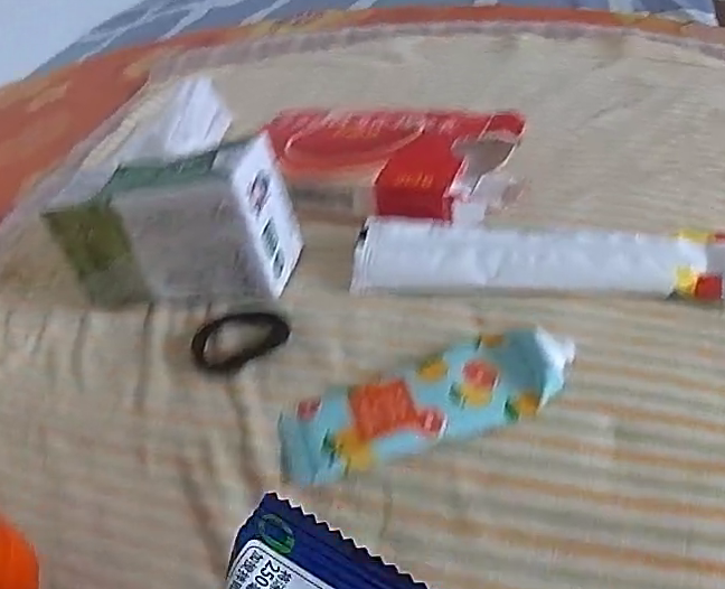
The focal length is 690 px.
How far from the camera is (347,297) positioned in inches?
11.91

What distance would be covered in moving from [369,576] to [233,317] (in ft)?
0.660

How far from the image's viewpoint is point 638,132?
0.370 meters

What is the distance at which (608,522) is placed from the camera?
0.199 meters

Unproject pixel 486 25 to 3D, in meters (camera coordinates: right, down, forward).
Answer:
(0.096, -0.221, 0.522)

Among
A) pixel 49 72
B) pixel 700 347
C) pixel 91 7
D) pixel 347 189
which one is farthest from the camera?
pixel 91 7

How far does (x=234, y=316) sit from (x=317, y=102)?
22.1 centimetres

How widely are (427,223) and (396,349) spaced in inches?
2.72

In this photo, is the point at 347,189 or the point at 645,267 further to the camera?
the point at 347,189

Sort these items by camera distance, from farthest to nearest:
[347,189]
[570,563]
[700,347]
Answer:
[347,189] > [700,347] > [570,563]

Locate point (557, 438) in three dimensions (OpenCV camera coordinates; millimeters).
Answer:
(67, 48, 227)

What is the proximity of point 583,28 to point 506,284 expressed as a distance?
315mm

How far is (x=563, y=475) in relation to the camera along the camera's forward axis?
21.5 cm

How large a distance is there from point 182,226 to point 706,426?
22.2 centimetres

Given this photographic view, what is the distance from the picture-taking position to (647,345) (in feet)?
0.827

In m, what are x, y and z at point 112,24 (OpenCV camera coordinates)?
(-0.437, -0.502, 1.113)

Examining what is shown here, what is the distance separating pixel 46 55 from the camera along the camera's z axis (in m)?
1.065

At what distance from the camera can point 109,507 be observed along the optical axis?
0.244 meters

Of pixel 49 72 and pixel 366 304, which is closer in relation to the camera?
pixel 366 304

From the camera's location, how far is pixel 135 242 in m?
0.300

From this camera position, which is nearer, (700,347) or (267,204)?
(700,347)

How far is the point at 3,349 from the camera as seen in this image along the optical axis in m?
0.333

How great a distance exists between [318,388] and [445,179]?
117 mm
